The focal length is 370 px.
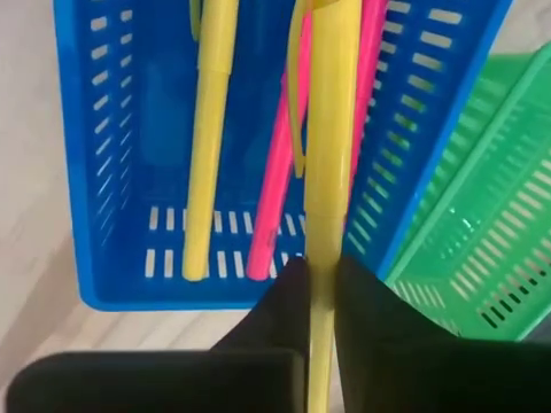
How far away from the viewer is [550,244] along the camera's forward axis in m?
0.196

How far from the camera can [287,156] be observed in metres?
0.138

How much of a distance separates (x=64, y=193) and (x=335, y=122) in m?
0.131

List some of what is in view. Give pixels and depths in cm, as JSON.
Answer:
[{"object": "smooth yellow marker", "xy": [330, 137], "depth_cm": 8.8}]

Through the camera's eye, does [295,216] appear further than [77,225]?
Yes

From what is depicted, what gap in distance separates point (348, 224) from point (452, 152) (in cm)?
5.2

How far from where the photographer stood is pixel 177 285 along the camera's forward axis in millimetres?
141

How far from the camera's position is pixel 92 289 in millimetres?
123

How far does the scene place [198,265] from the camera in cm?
13.9

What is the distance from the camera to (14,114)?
14.2 cm

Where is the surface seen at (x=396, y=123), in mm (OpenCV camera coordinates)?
(45, -31, 137)

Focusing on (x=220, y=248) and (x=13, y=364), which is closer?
(x=220, y=248)

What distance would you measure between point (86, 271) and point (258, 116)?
9.1cm

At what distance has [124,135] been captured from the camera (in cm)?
13.9

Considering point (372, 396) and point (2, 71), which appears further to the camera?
point (2, 71)

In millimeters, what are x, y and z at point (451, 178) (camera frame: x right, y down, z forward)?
(64, -10, 134)

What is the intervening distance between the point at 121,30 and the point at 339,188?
8.5 centimetres

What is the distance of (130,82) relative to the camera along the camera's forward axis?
0.440ft
